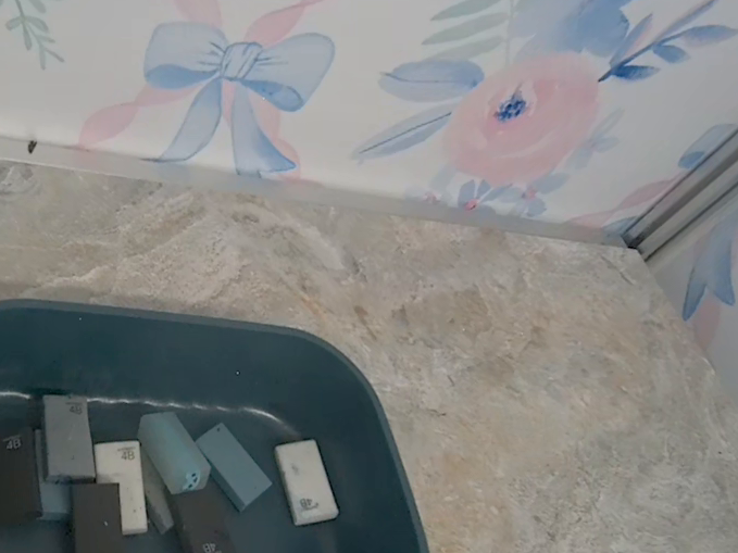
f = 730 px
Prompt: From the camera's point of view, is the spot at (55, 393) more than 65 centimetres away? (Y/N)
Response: N

